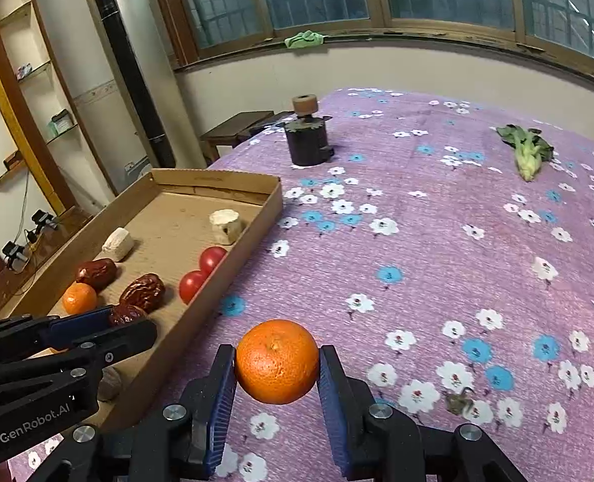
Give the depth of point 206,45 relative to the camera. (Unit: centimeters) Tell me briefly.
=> The distance from the camera to point 206,45 is 175.2 centimeters.
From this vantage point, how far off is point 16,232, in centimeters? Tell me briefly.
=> Point 16,232 appears at a camera distance of 134.2 centimeters.
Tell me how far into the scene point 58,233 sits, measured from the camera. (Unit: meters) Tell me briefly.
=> Looking through the camera, point 58,233 is about 1.426 meters away.
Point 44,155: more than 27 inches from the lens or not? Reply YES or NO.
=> YES.
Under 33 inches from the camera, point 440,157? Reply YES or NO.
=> YES.
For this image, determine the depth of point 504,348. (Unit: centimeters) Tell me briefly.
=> Point 504,348 is at a depth of 17.2 centimeters.
